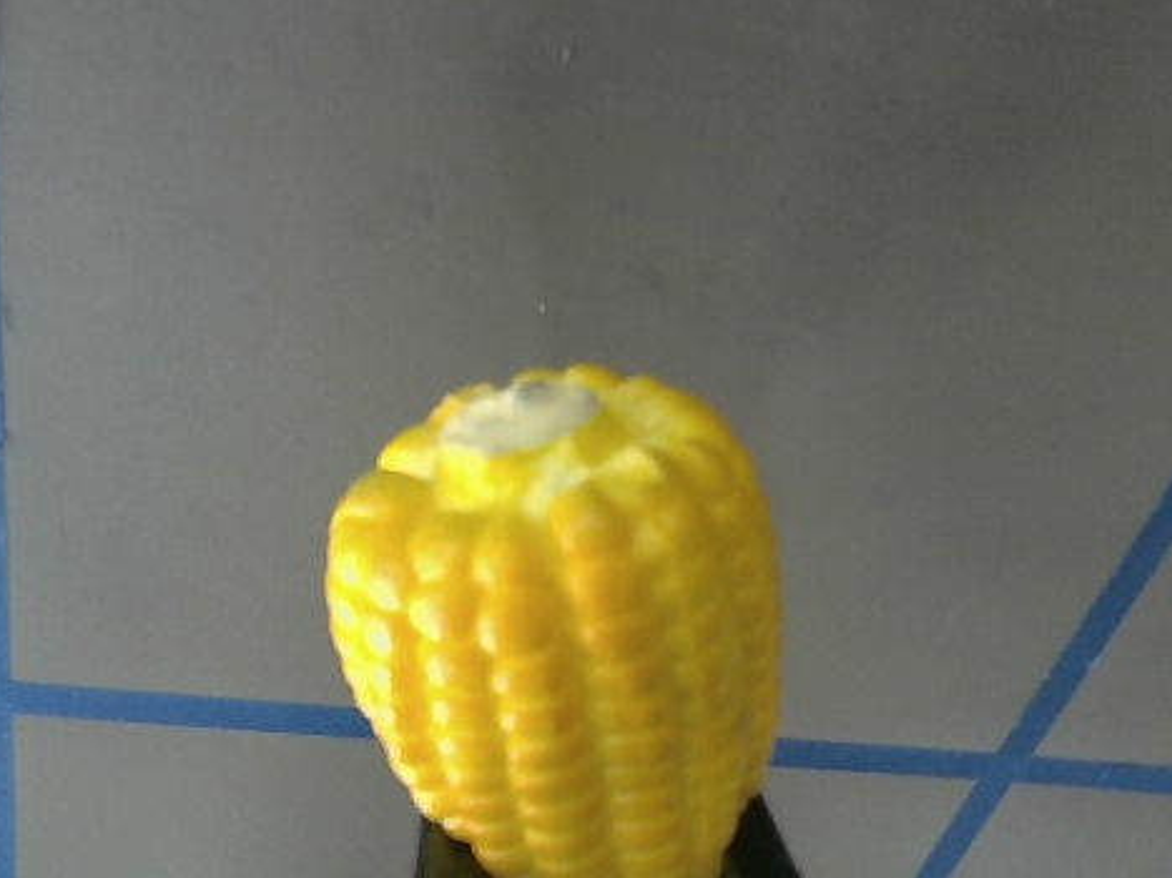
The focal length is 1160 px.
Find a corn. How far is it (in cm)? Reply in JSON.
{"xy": [553, 578], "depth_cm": 11.0}
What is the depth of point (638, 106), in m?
0.18
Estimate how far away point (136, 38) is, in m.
0.17
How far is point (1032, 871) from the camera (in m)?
0.31
